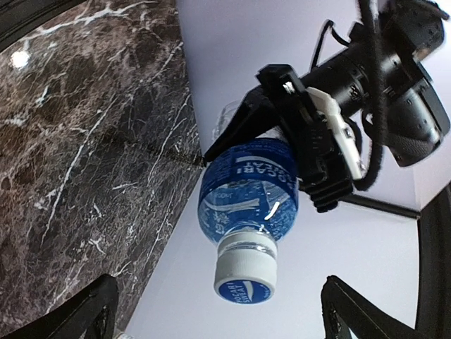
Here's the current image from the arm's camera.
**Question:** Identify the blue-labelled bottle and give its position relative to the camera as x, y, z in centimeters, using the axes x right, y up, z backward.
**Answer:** [1.5, -1.5, -12.5]

